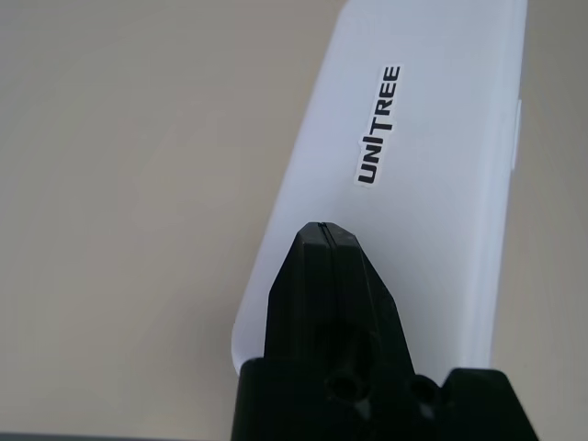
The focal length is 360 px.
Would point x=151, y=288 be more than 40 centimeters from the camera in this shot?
No
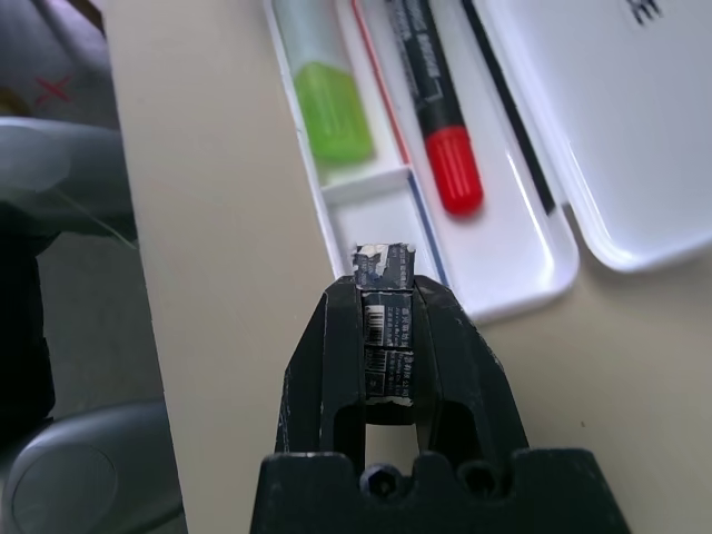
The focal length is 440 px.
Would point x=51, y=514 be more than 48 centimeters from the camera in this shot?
No
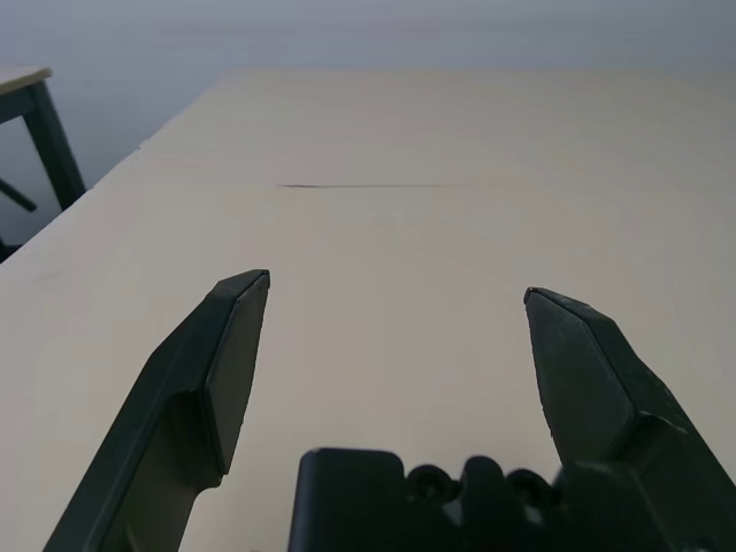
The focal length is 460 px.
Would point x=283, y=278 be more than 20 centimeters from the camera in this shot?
Yes
